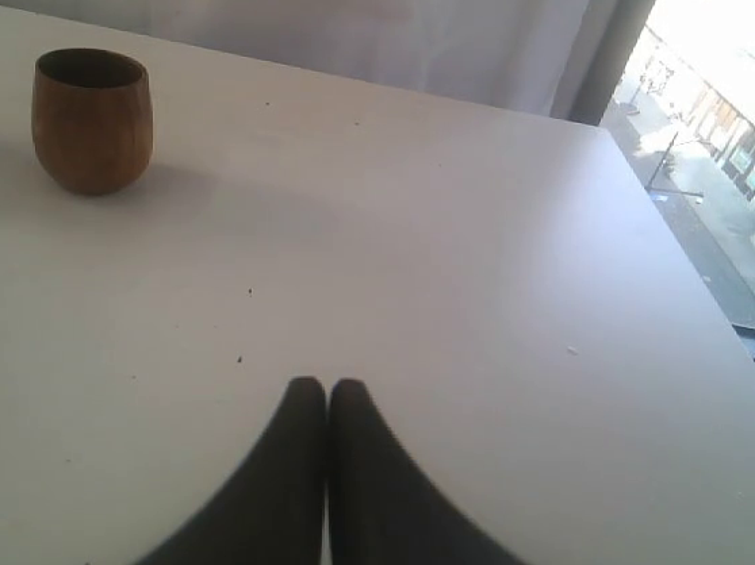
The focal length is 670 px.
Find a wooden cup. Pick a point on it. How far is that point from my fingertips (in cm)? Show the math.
Where the fingertips would meet: pixel (329, 454), depth ≈ 12.0 cm
Wooden cup: pixel (94, 120), depth ≈ 40.6 cm
Forward = object depth − fingertip depth = 40.6 − 12.0 = 28.6 cm
Right of the fingertips ≈ -13.9 cm
Down from the fingertips ≈ -12.3 cm
Straight-line distance = √(forward² + right² + down²) = √(28.6² + (-13.9)² + (-12.3)²) = 34.1 cm
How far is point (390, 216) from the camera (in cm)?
49.3
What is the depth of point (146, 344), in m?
0.348
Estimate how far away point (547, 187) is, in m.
0.576
